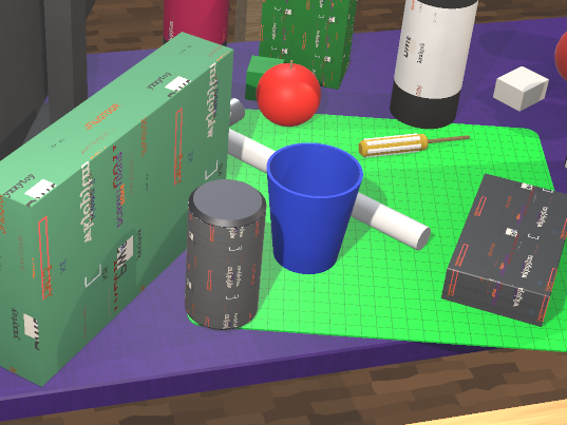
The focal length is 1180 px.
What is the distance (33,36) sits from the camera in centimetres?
105.6

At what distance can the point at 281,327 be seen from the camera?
1.049 meters

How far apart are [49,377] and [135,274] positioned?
0.419ft

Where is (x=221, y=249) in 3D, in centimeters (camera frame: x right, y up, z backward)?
(-5.2, -3.1, -98.0)

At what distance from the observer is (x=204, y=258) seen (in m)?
0.992

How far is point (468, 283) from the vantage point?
3.531 ft

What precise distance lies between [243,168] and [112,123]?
30.7 cm

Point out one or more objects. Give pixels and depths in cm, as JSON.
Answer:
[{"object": "screwdriver", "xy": [399, 145], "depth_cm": 127.3}, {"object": "box", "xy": [509, 249], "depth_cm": 110.4}, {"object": "can", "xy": [224, 253], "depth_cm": 98.2}, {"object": "monitor", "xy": [10, 15], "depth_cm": 97.5}]

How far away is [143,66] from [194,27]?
1.068 feet

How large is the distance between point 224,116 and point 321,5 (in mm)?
290

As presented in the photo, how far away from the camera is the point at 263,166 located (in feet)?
4.010

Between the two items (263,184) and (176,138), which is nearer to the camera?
(176,138)

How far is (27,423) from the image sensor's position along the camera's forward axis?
2.050 m

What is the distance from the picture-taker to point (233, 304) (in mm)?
1019

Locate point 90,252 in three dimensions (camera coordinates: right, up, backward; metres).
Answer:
(-0.158, -0.033, -0.959)

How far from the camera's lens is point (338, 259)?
1131 millimetres

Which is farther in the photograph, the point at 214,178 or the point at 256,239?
the point at 214,178
